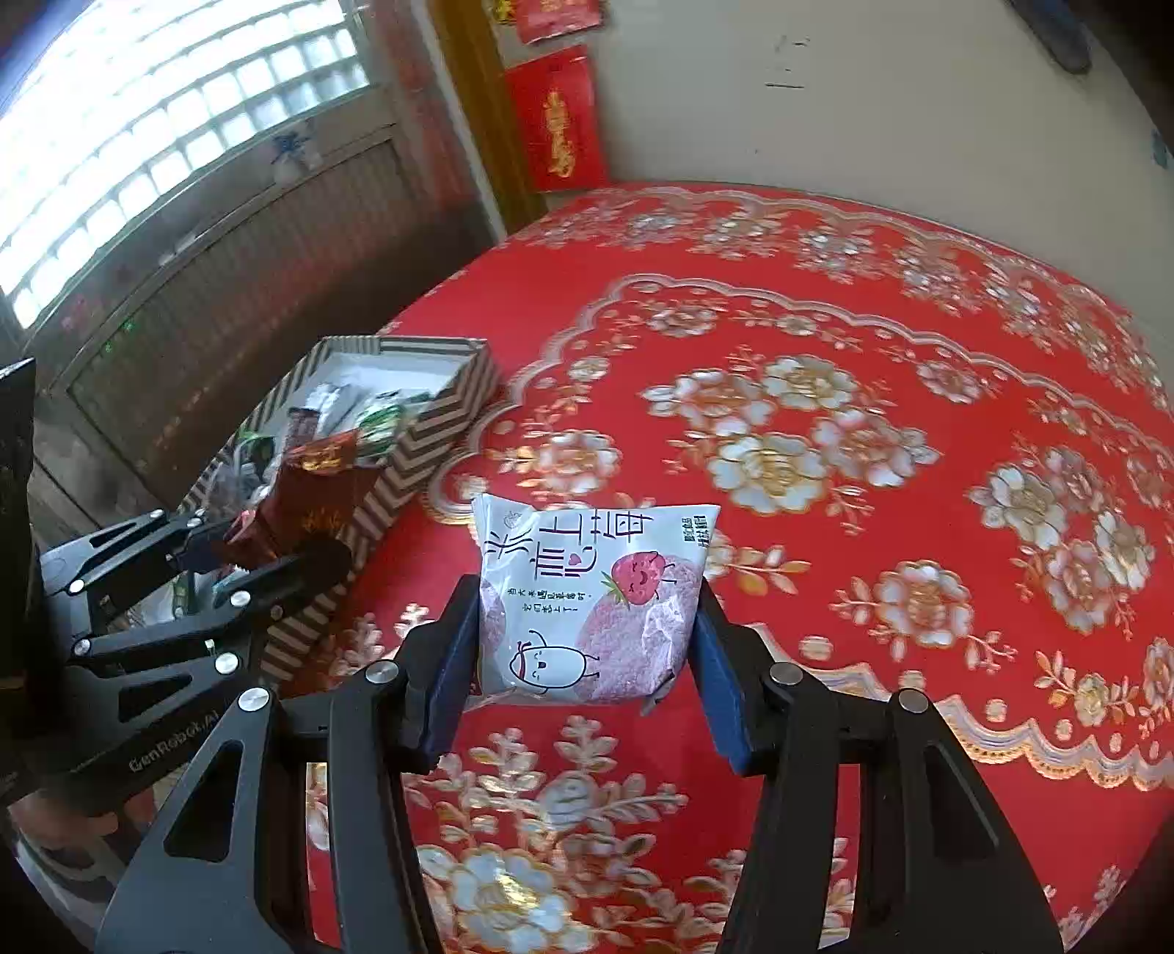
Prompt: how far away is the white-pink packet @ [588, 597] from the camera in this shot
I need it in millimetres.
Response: 105

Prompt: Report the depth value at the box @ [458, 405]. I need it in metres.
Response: 0.276

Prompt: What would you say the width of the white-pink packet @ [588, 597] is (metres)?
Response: 0.052

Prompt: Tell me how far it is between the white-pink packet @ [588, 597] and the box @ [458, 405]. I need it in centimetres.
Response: 20.3

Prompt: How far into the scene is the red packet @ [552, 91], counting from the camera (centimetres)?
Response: 52.6

